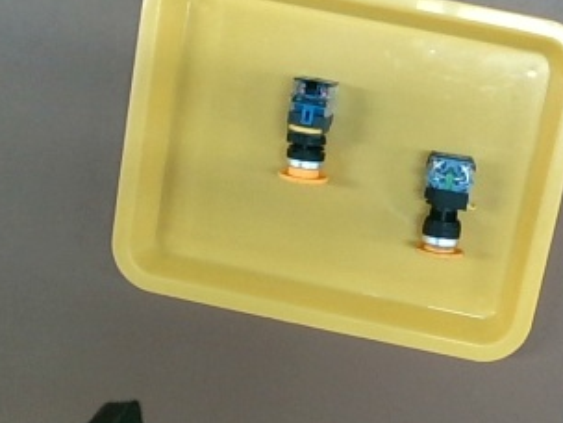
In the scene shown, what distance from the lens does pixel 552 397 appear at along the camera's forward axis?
0.567m

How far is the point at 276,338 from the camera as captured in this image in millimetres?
611

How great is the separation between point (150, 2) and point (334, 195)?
0.201 m

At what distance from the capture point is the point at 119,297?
63.7cm

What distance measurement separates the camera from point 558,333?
1.816 ft

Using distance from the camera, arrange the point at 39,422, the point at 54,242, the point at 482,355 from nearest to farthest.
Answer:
the point at 482,355, the point at 54,242, the point at 39,422

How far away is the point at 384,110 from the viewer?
1.793 ft

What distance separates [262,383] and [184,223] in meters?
0.148

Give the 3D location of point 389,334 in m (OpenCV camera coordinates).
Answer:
(0.085, 0.096, 0.561)

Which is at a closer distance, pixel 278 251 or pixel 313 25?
pixel 313 25

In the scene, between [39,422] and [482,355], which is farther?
[39,422]

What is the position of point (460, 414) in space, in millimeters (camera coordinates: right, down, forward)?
(147, 167, 589)

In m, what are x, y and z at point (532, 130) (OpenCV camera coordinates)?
(0.190, -0.060, 0.522)

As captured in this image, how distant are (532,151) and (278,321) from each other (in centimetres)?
24.8

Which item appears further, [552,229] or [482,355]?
[482,355]

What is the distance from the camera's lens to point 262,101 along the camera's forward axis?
1.866 feet

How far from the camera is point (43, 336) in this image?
662mm

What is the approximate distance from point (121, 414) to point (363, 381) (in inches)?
18.57

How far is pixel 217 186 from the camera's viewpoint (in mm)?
595

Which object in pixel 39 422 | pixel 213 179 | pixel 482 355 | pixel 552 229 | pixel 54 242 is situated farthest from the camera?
pixel 39 422

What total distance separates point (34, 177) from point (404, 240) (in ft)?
1.016

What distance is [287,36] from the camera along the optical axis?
552 mm

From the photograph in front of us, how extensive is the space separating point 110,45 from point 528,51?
0.328 m
